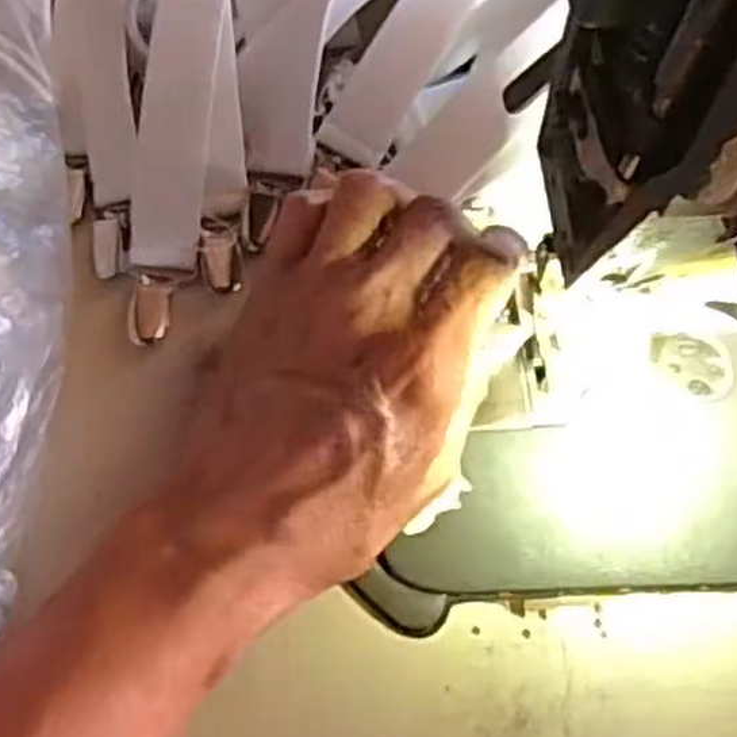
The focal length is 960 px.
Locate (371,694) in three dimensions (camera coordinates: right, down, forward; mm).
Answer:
(-1, 95, 302)

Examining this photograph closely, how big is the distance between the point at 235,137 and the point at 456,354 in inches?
5.06

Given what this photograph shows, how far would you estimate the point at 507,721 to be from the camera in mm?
302

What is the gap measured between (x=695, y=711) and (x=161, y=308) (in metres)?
0.205

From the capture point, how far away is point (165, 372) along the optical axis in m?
0.330

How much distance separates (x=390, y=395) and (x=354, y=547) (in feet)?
0.147

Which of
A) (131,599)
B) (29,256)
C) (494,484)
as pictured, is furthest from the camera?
(494,484)

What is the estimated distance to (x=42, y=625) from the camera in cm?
26.6

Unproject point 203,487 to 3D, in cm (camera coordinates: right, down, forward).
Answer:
(-4.7, 3.3, 27.5)

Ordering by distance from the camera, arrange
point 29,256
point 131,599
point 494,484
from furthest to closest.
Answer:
1. point 494,484
2. point 29,256
3. point 131,599

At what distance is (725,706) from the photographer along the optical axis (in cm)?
30.6

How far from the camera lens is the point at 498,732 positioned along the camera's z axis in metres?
0.301

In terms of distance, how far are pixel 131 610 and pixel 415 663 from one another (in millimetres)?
91

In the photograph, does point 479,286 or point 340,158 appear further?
point 340,158

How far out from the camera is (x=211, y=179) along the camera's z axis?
336 mm

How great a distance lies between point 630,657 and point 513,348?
9.8 cm

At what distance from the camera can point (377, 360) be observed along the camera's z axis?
0.267m

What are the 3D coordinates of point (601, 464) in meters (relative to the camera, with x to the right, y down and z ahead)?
(0.075, 0.030, 0.333)

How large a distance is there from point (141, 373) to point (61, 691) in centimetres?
11.2

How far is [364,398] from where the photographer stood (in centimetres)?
26.7

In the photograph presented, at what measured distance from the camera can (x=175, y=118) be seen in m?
0.333

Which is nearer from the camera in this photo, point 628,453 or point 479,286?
point 479,286
